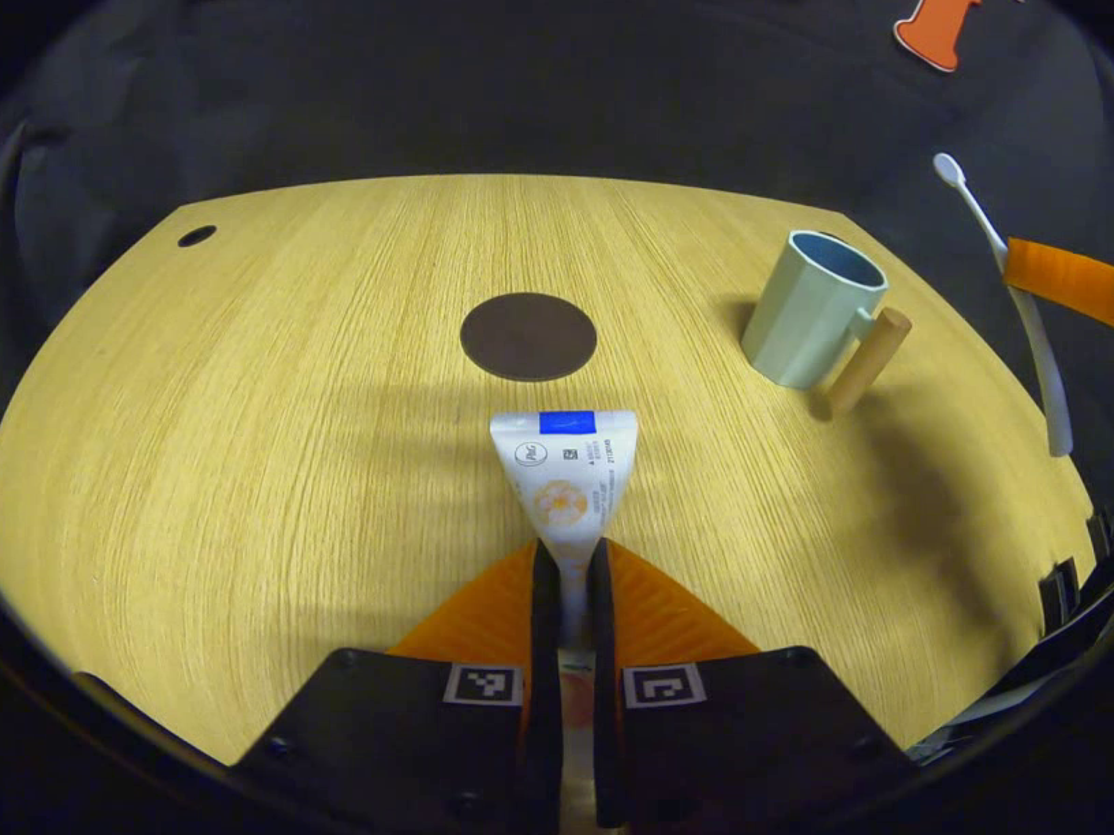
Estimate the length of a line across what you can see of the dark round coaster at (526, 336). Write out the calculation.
Actual size ~ 9.4 cm
Edges: (460, 337), (597, 337)
Size in pixels = 597 - 460 = 137 px
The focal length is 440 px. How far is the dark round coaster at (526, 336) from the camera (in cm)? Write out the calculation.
Distance = focal length * actual size / size in pixels = 440 * 9.4 / 137 = 30.2 cm
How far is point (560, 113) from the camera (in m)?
0.50
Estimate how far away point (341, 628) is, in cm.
13.8
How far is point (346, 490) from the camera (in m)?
0.19
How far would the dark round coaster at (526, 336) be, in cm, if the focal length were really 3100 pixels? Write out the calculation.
Distance = focal length * actual size / size in pixels = 3100 * 9.4 / 137 = 212.7 cm
